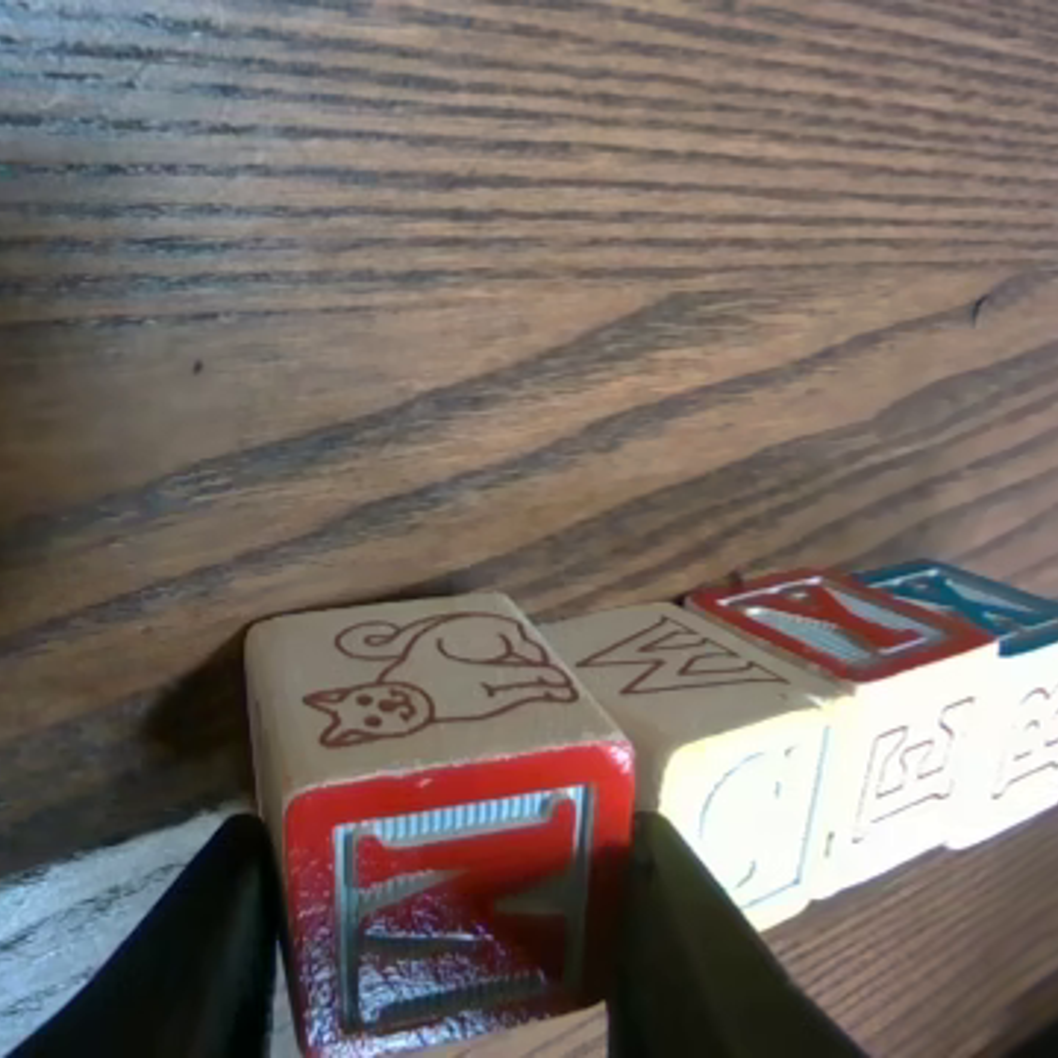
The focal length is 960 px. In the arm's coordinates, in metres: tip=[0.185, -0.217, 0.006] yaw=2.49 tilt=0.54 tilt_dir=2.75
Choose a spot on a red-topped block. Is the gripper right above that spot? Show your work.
Red-topped block: at (792, 621)
Where the gripper would land: (417, 869)
Error right in the picture ≈ 0.062 m
Error up in the picture ≈ 0.011 m
Picture right, in the arm's axes = (cos(yaw), sin(yaw)) = (cos(2.49), sin(2.49)) = (-0.795, 0.606)
Picture up, in the arm's axes = (-sin(yaw), cos(yaw)) = (-0.606, -0.795)
Move = error right × picture right + error up × picture up = 0.062 × (-0.795, 0.606) + 0.011 × (-0.606, -0.795) = (-0.056, 0.029) m
Target = tip + move = (0.185, -0.217) + (-0.056, 0.029) = (0.129, -0.188) m
Distance to move = √((-0.056)² + 0.029²) = 0.063 m
Lined up (within 0.02 m)? 0.063 ≥ 0.02, so no
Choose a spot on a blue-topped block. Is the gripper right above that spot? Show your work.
Blue-topped block: at (985, 615)
Where the gripper would land: (417, 869)
Error right in the picture ≈ 0.096 m
Error up in the picture ≈ 0.008 m
Picture right, in the arm's axes = (cos(yaw), sin(yaw)) = (cos(2.49), sin(2.49)) = (-0.795, 0.606)
Picture up, in the arm's axes = (-sin(yaw), cos(yaw)) = (-0.606, -0.795)
Move = error right × picture right + error up × picture up = 0.096 × (-0.795, 0.606) + 0.008 × (-0.606, -0.795) = (-0.081, 0.052) m
Target = tip + move = (0.185, -0.217) + (-0.081, 0.052) = (0.104, -0.165) m
Distance to move = √((-0.081)² + 0.052²) = 0.096 m
Lined up (within 0.02 m)? 0.096 ≥ 0.02, so no
